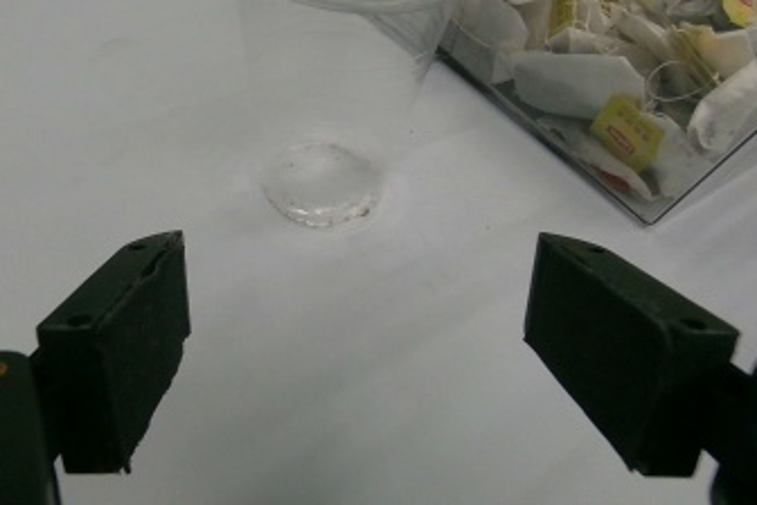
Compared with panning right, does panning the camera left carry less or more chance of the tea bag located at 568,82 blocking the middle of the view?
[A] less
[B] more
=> [A] less
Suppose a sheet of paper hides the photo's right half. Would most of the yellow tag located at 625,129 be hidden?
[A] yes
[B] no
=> [A] yes
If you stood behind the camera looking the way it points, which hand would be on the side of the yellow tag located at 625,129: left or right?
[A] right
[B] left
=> [A] right
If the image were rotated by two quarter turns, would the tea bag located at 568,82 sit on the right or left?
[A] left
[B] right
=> [A] left
